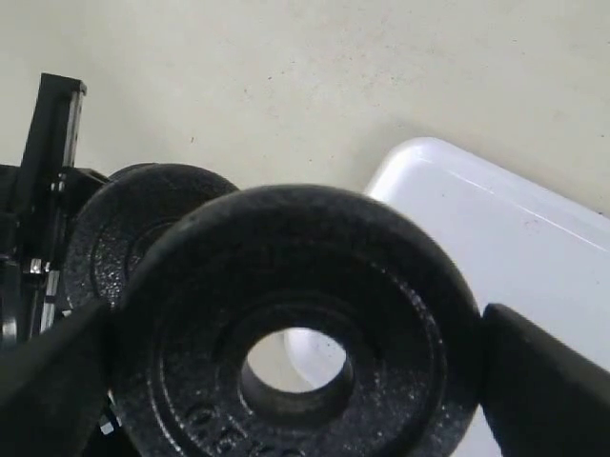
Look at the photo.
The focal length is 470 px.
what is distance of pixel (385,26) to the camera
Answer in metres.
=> 0.371 m, roughly.
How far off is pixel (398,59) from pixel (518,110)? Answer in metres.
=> roughly 0.098 m
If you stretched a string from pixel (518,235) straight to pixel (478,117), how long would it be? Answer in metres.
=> Around 0.084 m, point to point.
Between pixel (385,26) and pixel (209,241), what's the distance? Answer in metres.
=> ~0.331 m
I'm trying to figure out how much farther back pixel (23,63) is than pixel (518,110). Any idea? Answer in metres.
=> About 0.333 m.
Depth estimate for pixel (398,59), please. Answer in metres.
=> 0.360 m or so.
